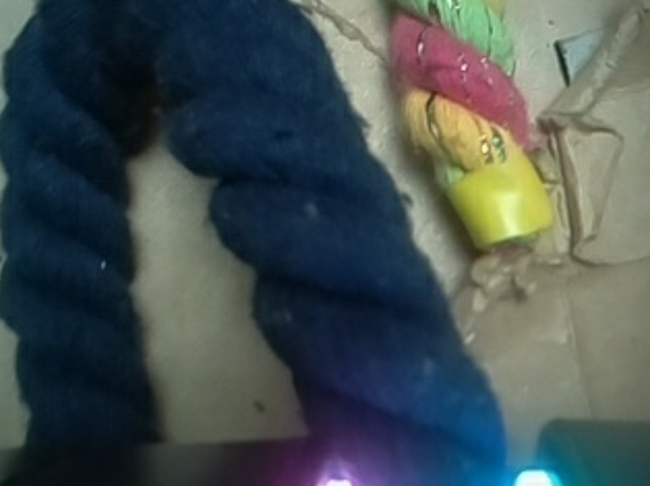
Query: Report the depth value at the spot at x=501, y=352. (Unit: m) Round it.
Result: about 0.10 m
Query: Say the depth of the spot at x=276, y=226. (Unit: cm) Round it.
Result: about 8 cm
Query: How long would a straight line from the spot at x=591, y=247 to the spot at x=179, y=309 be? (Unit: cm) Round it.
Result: about 7 cm
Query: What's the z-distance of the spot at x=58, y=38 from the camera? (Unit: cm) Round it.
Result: about 10 cm
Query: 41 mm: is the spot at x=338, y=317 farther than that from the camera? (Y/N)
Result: Y
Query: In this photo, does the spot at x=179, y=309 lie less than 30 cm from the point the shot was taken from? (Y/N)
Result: Y
